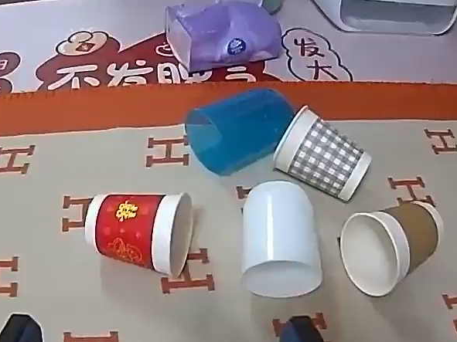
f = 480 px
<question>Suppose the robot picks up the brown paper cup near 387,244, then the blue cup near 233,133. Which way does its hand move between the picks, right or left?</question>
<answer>left</answer>
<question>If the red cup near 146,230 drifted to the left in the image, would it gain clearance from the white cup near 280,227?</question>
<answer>yes</answer>
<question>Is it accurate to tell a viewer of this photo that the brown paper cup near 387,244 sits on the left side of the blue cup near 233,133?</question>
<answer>no</answer>
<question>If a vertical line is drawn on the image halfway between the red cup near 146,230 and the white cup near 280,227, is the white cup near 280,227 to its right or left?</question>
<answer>right</answer>
